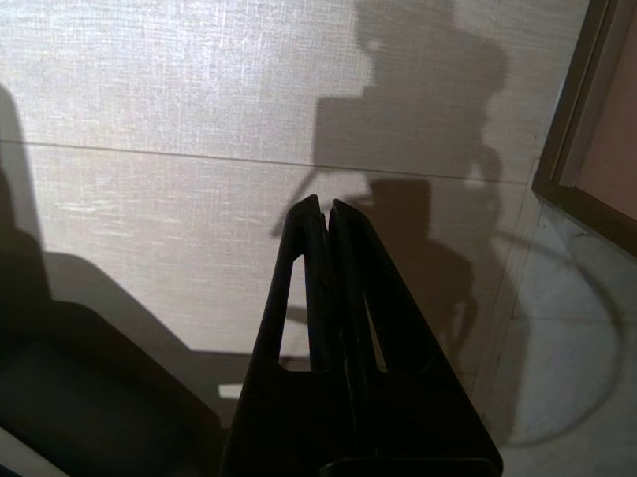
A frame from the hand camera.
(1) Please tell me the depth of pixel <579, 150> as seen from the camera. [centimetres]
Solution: It's roughly 39.0 centimetres from the lens.
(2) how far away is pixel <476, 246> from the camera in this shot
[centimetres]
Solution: 46.0 centimetres.
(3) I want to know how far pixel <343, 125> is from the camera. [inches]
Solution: The depth is 16.3 inches.
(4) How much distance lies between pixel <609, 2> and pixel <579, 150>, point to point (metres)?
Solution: approx 0.102 metres
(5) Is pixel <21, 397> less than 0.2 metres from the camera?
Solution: Nope.
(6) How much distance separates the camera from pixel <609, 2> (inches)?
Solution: The depth is 14.2 inches.
